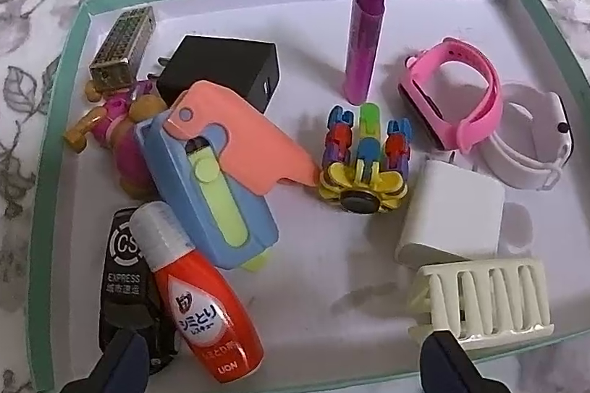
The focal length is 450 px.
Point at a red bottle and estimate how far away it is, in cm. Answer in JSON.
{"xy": [204, 306], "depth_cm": 15.8}
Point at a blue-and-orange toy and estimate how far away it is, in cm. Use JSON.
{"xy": [365, 182], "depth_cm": 17.1}
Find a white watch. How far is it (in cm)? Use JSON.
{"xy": [530, 172], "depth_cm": 18.6}
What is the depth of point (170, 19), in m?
0.254
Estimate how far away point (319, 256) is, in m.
0.195
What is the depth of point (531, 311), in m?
0.138
